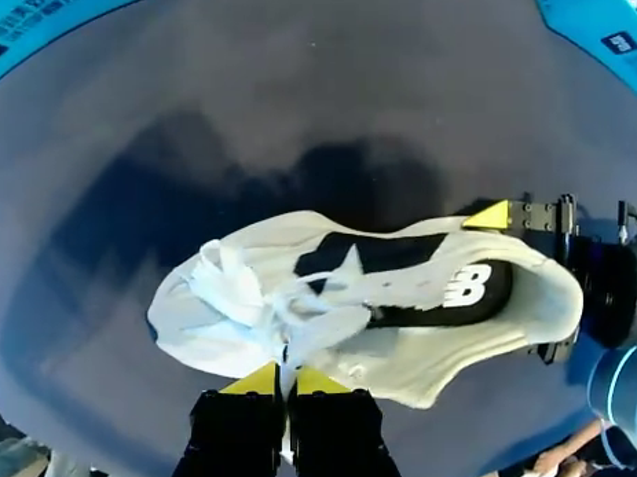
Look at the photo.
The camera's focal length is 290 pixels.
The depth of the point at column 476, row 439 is 0.27m.
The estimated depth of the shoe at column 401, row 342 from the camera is 0.18m.
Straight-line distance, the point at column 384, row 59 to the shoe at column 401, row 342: 0.22m.
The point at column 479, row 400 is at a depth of 0.26m.
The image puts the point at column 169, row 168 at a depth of 0.21m.
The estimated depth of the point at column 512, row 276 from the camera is 0.19m.
